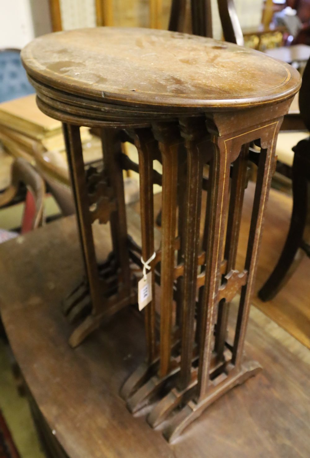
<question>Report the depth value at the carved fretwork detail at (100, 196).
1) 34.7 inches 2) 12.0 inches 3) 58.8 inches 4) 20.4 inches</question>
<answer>1)</answer>
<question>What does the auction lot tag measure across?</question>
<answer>0.8 inches</answer>
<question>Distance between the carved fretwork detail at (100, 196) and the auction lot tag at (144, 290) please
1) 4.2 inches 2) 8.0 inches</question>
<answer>2)</answer>
